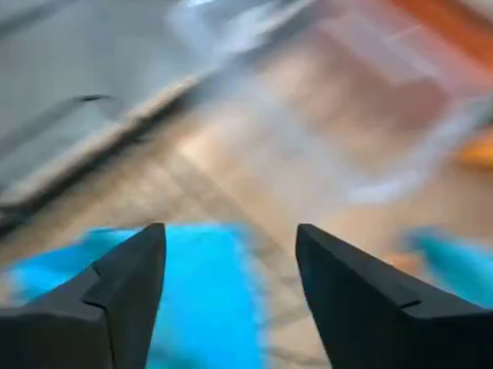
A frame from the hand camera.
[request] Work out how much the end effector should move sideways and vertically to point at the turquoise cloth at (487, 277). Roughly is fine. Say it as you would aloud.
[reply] Right by eleven inches / down by six inches
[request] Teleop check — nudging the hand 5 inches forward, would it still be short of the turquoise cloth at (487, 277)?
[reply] Yes
